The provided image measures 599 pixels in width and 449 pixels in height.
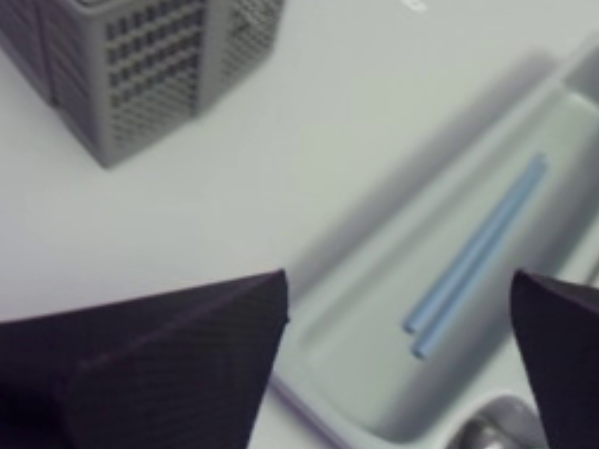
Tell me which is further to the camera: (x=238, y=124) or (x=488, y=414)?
(x=238, y=124)

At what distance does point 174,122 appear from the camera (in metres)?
0.311

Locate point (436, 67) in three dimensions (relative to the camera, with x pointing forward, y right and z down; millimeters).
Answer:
(386, 102, -118)

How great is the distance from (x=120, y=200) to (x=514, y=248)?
233 mm

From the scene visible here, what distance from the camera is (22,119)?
0.299 metres

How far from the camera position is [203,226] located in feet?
0.950

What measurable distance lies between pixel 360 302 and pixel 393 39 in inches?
8.66

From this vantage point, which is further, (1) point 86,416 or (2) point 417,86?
(2) point 417,86

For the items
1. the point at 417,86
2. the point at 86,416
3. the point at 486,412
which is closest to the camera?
the point at 86,416

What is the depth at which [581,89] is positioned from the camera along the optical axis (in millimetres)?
389

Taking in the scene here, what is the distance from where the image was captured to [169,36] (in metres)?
0.249

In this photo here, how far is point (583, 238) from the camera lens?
26.8cm

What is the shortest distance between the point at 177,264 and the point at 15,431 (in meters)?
0.228

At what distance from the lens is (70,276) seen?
26.2 centimetres

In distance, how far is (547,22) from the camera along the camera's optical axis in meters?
0.450

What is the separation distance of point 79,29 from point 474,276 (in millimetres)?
241

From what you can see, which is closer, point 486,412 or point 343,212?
point 486,412

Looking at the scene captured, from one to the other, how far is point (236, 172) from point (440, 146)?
0.137 meters

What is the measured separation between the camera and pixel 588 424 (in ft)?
0.249

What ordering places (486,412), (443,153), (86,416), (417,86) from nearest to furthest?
(86,416) < (486,412) < (443,153) < (417,86)

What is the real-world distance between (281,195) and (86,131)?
0.381ft

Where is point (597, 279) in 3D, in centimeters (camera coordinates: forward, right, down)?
(30.7, 18.7, 4.0)

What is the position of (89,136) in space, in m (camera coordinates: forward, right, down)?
(0.282, -0.118, -0.044)
